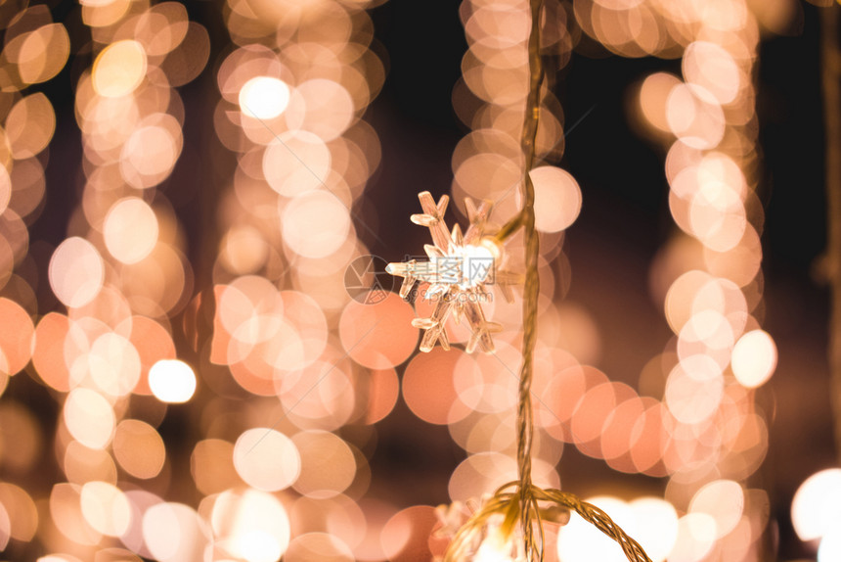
The range from the camera to the snowflake ornament is 164 mm.
